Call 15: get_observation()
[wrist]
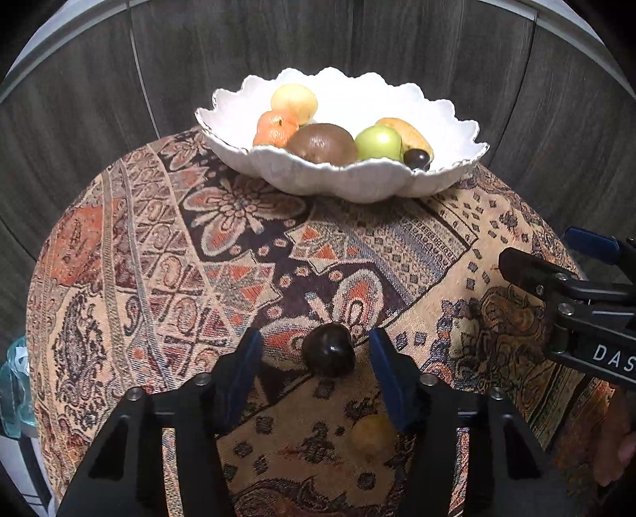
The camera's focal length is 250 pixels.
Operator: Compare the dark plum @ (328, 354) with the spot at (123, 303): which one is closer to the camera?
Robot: The dark plum @ (328, 354).
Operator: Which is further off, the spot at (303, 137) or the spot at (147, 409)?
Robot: The spot at (303, 137).
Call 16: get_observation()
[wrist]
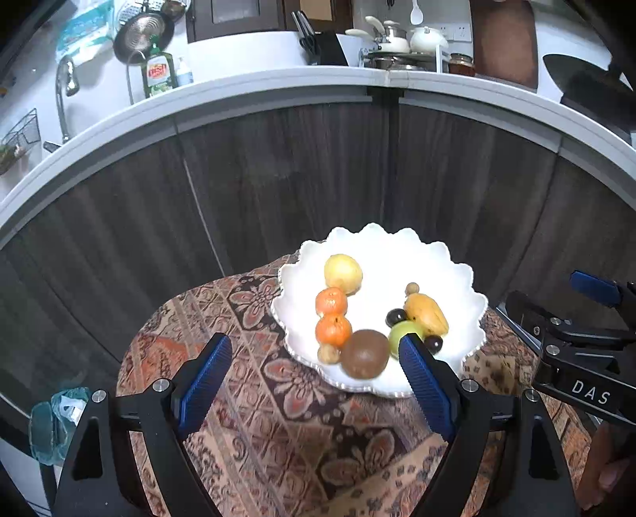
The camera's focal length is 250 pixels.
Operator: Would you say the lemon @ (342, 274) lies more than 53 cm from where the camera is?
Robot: No.
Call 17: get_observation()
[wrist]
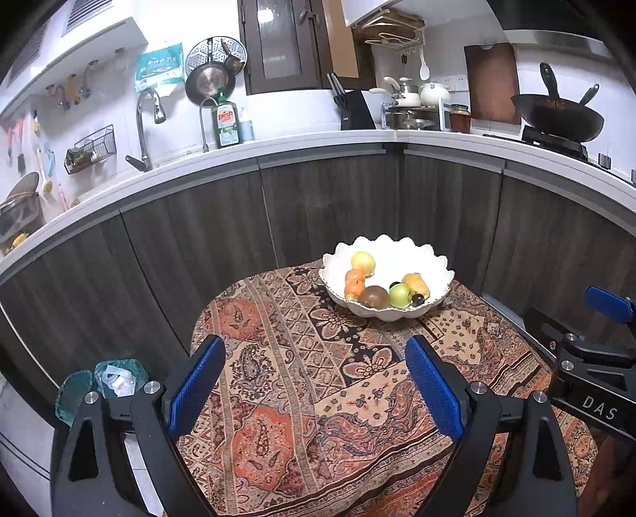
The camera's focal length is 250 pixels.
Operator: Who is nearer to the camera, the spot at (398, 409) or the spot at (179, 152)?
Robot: The spot at (398, 409).
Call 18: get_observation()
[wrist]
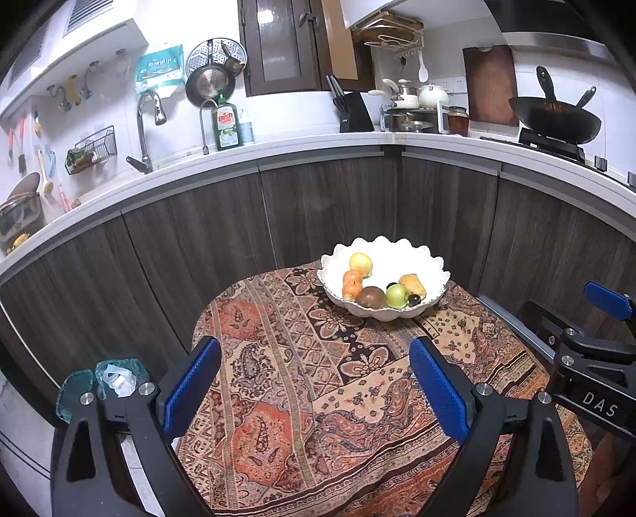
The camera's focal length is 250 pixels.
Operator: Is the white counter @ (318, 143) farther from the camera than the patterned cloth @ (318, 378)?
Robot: Yes.
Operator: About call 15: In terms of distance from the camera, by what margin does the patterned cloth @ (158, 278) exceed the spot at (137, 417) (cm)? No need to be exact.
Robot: Around 11 cm.
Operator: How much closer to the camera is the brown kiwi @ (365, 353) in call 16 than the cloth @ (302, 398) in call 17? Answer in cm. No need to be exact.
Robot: 8 cm.
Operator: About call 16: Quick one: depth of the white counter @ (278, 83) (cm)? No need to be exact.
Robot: Around 32 cm.
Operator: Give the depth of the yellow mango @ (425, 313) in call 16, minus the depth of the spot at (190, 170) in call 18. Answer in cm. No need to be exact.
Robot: -21 cm.
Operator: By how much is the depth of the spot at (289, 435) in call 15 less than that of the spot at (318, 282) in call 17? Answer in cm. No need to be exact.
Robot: 48 cm.
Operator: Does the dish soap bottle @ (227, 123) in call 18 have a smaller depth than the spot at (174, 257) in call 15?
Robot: No.
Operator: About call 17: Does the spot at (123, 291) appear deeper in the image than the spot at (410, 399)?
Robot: Yes.
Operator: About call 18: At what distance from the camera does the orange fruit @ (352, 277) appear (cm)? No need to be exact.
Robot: Around 54 cm.
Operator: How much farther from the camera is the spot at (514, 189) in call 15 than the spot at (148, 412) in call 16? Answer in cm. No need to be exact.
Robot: 24 cm.
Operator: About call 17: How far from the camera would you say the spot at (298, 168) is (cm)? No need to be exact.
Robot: Around 62 cm.
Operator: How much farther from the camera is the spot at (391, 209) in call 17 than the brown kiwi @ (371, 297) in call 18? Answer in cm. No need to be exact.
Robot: 35 cm.
